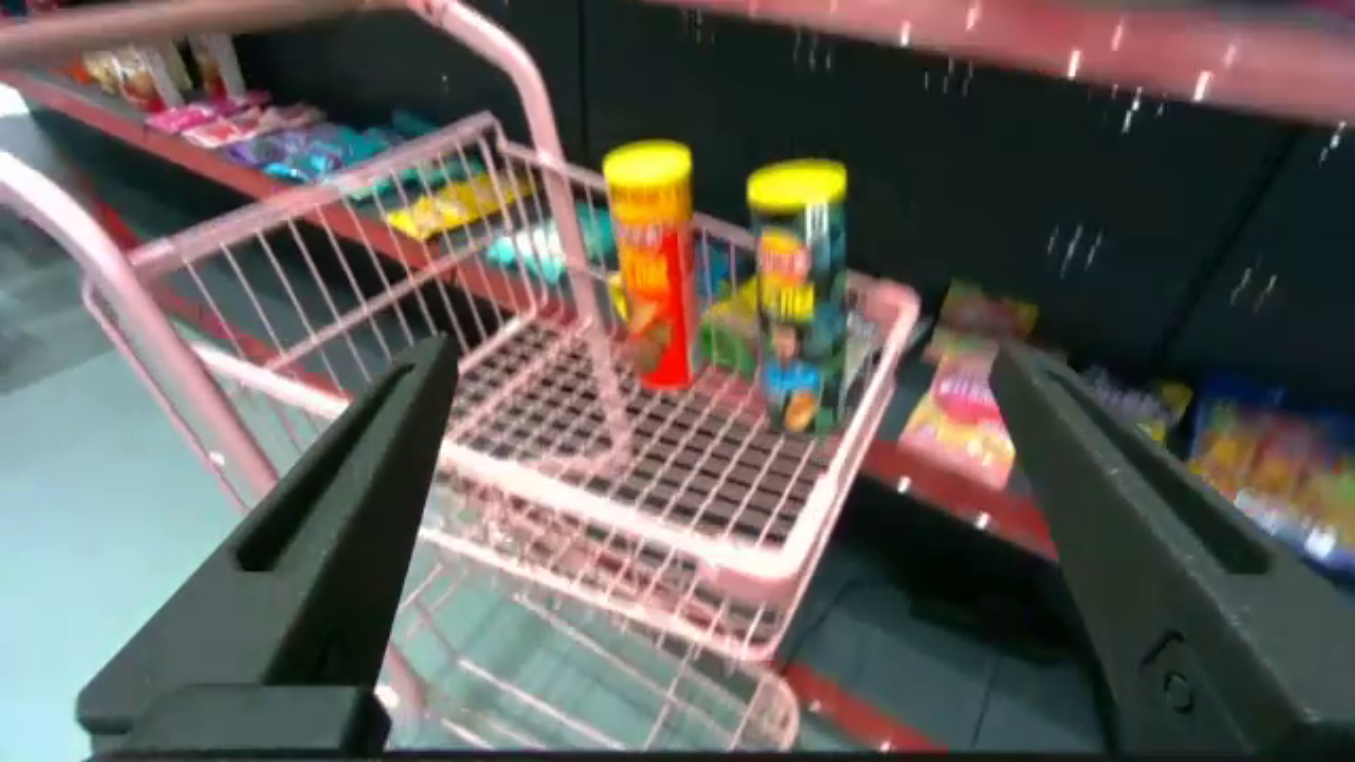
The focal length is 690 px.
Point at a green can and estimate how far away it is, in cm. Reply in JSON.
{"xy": [799, 284], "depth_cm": 50.2}
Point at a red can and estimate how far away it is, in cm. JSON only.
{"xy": [653, 265], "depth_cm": 56.8}
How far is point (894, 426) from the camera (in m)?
0.744
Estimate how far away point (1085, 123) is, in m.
0.738
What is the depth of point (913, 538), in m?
1.103
